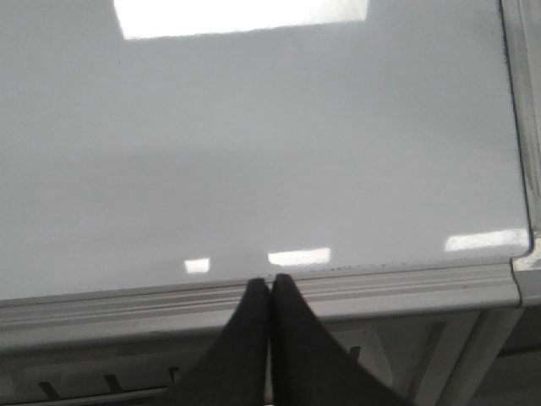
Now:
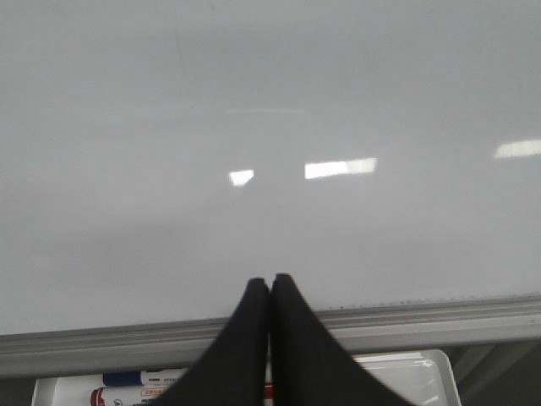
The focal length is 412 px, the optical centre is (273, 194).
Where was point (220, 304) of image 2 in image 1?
[146, 272]
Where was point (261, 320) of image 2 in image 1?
on the gripper
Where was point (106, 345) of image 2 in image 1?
[9, 322]
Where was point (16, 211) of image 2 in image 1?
out of view
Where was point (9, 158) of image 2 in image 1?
out of view
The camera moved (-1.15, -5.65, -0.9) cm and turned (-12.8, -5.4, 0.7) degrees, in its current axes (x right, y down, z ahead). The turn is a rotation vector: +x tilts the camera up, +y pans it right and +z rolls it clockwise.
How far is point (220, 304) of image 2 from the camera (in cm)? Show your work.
In image 1: (146, 272)
Lens distortion: small
With the camera's turn undone = (146, 272) rotated by (12.8, 5.4, -0.7) degrees = (190, 179)
Parallax in y = 179 - 304 = -125 px
Pixels from centre = 179 - 194 = -15 px
Depth = (focal length * move down - pixels from centre * move ahead) / parallax = (412 * (-5.65) - (-15) * (-0.9)) / (-125) = (-2327.8 - 13.5) / (-125) = -2341.3 / (-125) = 18.7 cm
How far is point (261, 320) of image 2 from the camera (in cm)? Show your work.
In image 1: it moves with the camera, so can't triangulate
Depth ≈ 8.8 cm
